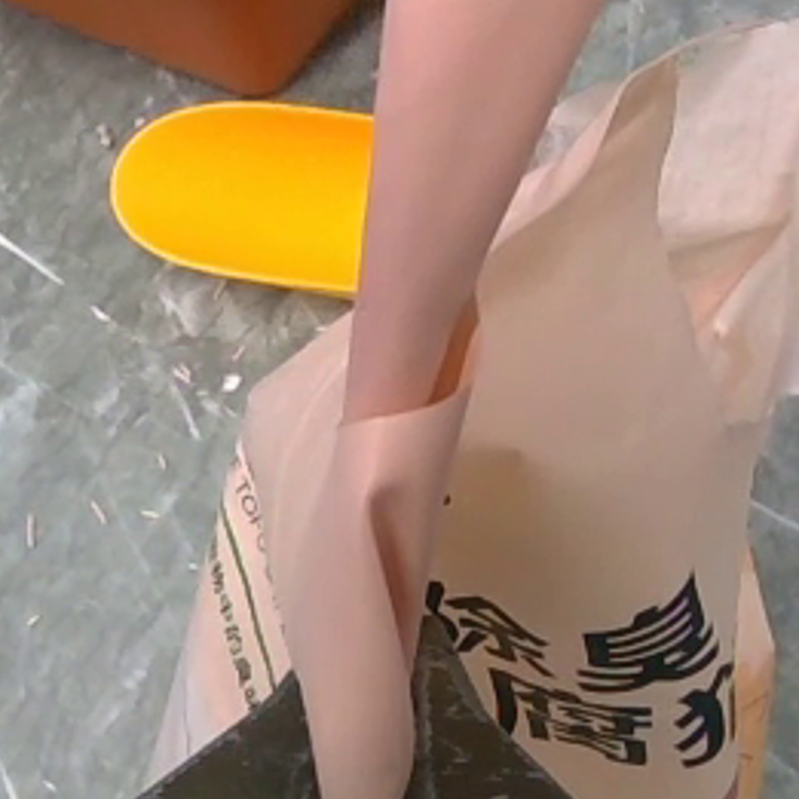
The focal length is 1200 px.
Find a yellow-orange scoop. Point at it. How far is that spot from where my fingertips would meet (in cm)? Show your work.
Where the fingertips would meet: pixel (395, 637), depth ≈ 14.9 cm
Yellow-orange scoop: pixel (246, 194), depth ≈ 39.5 cm
Ahead = object depth − fingertip depth = 39.5 − 14.9 = 24.6 cm
Right of the fingertips ≈ -5.9 cm
Down from the fingertips ≈ -11.7 cm
Distance = √(ahead² + right² + down²) = √(24.6² + (-5.9)² + (-11.7)²) = 27.9 cm
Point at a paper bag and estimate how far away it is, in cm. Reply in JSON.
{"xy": [592, 439], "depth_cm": 14.6}
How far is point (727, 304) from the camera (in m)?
0.223
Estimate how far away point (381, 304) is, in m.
0.082
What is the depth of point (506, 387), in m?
0.141
